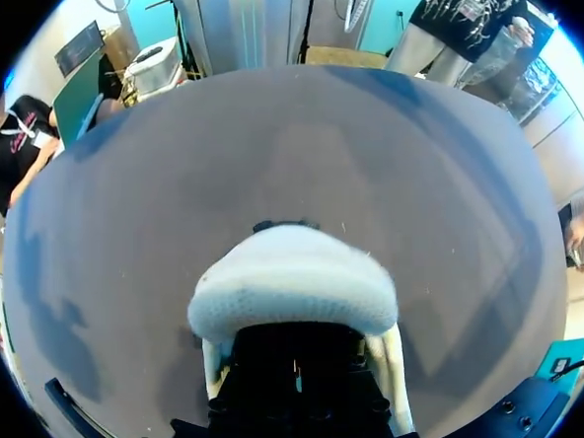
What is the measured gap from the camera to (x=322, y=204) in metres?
0.16

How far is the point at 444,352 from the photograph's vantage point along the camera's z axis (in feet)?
0.41

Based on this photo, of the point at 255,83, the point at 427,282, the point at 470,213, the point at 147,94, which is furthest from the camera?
the point at 147,94

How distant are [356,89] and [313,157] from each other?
0.437 ft

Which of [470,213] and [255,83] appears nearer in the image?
[470,213]

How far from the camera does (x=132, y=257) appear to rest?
0.463ft

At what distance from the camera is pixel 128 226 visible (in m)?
0.15

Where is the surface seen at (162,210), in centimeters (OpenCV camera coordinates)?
(-11.3, -0.8, 15.7)

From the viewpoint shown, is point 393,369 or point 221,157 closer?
point 393,369

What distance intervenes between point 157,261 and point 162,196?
5.8 cm

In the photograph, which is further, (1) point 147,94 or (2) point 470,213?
(1) point 147,94

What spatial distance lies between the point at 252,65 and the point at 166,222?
0.51 meters

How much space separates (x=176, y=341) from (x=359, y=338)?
13.6 cm

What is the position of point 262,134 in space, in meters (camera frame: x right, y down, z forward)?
(-0.028, -0.080, 0.185)

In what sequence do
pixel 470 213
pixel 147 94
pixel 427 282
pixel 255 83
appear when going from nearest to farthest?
1. pixel 427 282
2. pixel 470 213
3. pixel 255 83
4. pixel 147 94

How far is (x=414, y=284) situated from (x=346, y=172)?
0.11 metres

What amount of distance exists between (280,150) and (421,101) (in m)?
0.23

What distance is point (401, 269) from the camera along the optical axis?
5.90 inches

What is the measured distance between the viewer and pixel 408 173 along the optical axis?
0.18m

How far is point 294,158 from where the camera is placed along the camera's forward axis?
0.18m

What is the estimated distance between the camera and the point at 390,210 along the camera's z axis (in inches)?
6.53

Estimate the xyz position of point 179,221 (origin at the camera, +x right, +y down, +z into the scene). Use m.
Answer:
(-0.093, 0.002, 0.154)

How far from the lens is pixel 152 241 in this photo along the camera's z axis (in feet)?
0.48
